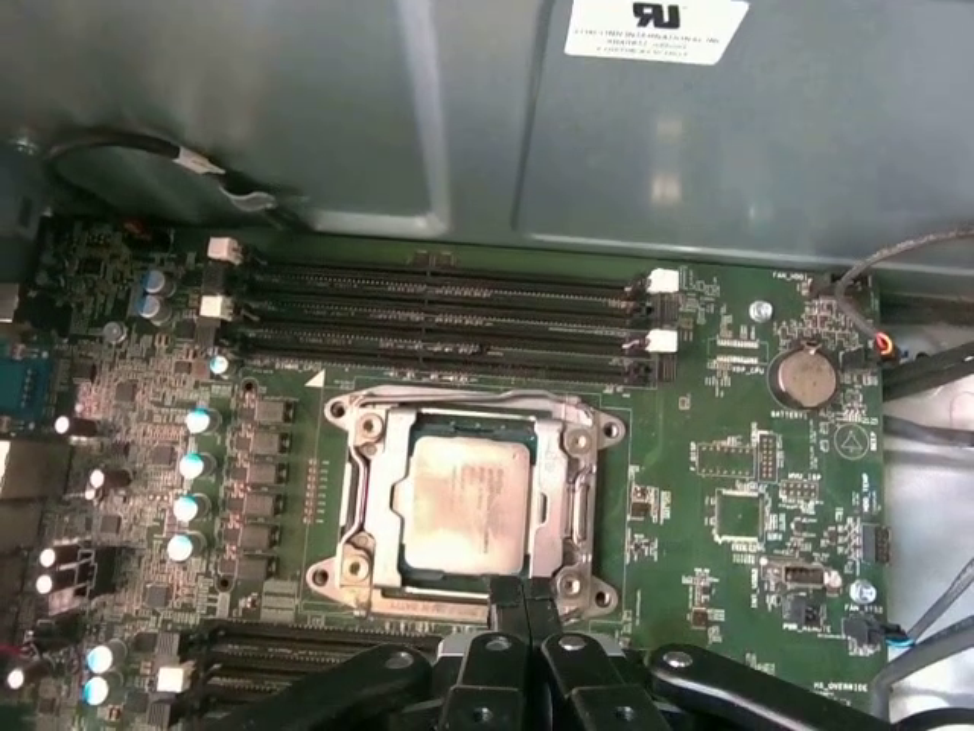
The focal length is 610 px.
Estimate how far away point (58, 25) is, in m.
0.123
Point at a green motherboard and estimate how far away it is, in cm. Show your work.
Pixel: (735, 541)
Endpoints: (69, 474), (882, 464)
Span in pixels = sqrt((882 - 69)**2 + (474 - 464)**2) = 813 px
Actual span ~ 27.9 cm
Depth = focal length * actual span / span in pixels = 610 * 27.9 / 813 = 20.9 cm
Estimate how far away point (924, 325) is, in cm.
23.1
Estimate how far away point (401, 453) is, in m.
0.199
